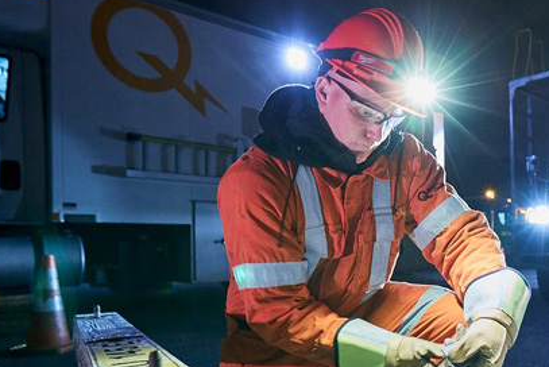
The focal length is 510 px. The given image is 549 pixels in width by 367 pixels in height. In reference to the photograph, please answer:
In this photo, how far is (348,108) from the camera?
5.22 ft

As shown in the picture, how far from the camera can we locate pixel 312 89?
1693 millimetres

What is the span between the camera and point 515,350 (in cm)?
416

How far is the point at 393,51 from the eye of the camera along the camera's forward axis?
1.54m

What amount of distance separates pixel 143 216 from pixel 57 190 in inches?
34.9

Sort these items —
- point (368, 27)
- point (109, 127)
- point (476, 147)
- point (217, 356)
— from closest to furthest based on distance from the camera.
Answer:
point (368, 27), point (217, 356), point (109, 127), point (476, 147)

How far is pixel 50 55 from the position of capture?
5880mm

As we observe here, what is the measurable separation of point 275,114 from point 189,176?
15.9 ft

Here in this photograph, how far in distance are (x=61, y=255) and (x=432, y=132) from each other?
4.83 m

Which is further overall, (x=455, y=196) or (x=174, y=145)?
(x=174, y=145)

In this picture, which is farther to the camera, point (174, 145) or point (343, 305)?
point (174, 145)

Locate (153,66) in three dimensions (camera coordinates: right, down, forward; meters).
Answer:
(-1.34, -1.31, 6.37)

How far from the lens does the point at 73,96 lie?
5934mm

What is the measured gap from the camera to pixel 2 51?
6.06 m

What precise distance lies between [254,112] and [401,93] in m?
5.54

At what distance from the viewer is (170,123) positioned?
251 inches

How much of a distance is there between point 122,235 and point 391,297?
534 centimetres

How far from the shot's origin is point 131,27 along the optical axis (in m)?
6.29

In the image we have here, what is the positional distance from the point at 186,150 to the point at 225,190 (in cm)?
489

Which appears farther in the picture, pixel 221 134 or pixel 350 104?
pixel 221 134

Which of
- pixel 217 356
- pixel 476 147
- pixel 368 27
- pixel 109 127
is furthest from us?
pixel 476 147

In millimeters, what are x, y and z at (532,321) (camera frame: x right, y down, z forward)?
(2874, 1538, 5277)

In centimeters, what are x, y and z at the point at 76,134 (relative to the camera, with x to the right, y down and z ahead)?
(-203, -49, 592)
